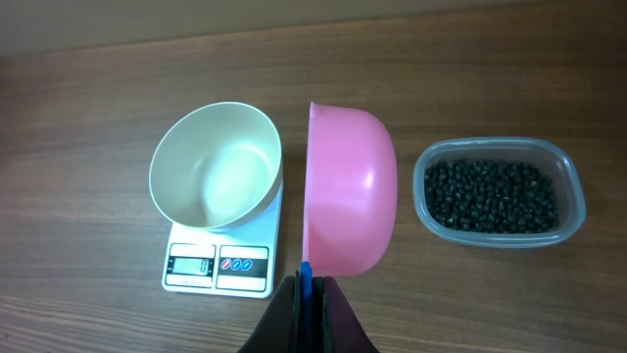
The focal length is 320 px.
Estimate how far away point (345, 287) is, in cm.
39.1
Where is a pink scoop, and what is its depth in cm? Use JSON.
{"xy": [351, 184], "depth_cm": 9.4}
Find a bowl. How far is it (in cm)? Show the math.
Pixel: (534, 151)
Edge pixels: (499, 137), (499, 247)
Apparent span = 247 - 137 = 110 px
Actual span ≈ 12.2 cm
Distance from the camera = focal length * actual span / apparent span = 320 * 12.2 / 110 = 35.5 cm
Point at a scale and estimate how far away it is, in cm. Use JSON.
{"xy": [218, 264], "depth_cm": 41.1}
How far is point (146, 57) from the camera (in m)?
0.631
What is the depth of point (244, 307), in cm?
40.3
